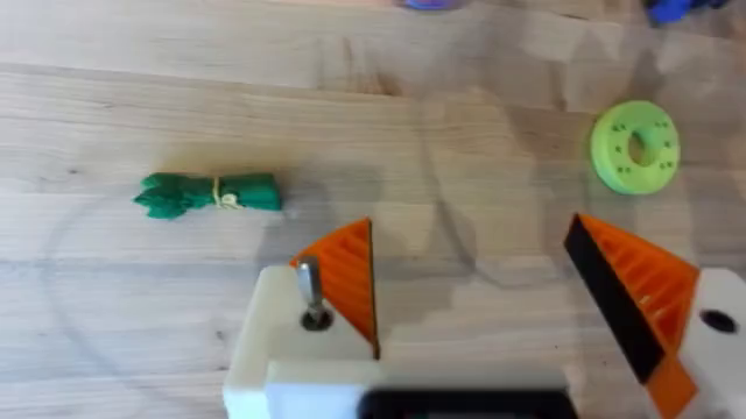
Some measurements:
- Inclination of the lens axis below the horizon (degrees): 76
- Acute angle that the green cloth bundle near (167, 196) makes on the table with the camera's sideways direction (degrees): 1
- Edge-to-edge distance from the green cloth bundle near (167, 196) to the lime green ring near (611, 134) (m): 0.29
